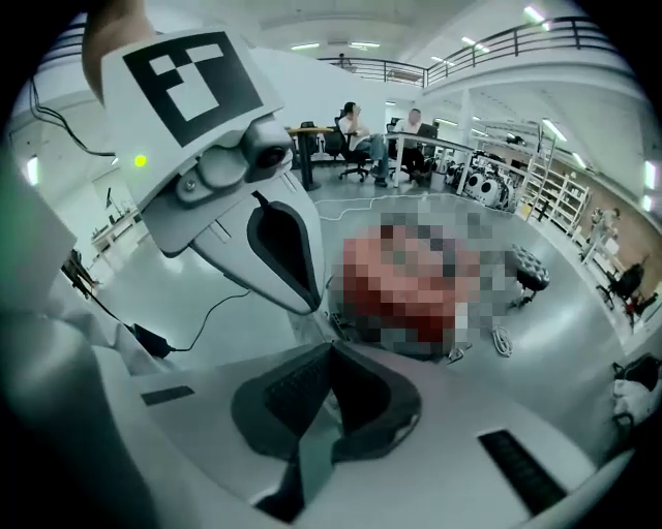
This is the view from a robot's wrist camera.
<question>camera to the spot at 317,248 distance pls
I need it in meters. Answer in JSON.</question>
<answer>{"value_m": 0.155}</answer>
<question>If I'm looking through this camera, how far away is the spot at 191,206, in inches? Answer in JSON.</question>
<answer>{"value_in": 3.3}</answer>
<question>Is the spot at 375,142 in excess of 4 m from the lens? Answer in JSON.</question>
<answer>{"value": false}</answer>
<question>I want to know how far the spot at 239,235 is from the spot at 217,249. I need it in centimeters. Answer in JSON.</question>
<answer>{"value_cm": 2.0}</answer>
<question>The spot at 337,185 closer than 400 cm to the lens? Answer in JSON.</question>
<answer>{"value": true}</answer>
